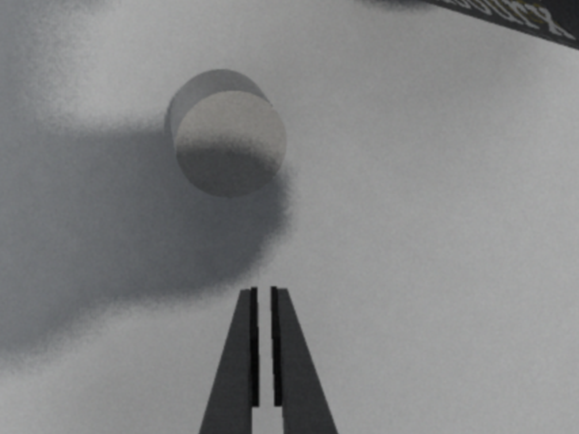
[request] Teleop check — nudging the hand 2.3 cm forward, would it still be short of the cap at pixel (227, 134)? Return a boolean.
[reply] True
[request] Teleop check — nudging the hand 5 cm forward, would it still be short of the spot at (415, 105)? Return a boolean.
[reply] True
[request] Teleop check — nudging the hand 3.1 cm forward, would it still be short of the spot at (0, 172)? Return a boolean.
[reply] True
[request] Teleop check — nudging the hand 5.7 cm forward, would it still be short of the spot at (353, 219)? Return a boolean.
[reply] True
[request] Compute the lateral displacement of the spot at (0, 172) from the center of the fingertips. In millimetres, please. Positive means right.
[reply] -78
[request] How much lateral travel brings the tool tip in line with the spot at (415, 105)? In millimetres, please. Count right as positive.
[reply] 50
